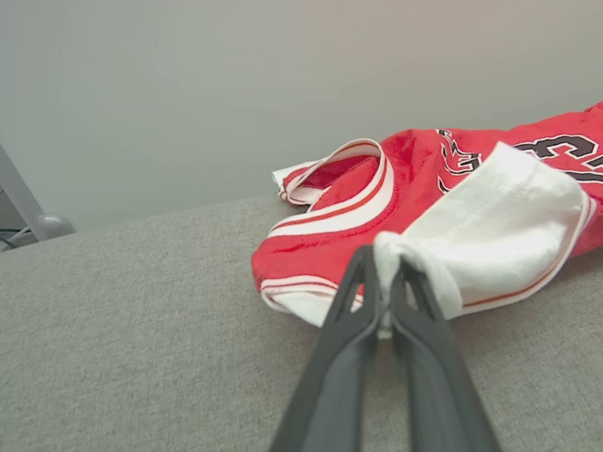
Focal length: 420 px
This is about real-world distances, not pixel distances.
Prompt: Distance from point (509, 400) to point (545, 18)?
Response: Roughly 21.6 inches.

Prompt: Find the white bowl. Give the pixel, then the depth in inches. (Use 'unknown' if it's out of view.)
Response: unknown

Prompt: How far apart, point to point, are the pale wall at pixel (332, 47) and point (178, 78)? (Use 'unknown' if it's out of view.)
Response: Roughly 7.3 inches.

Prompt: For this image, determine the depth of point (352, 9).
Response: Roughly 19.3 inches.

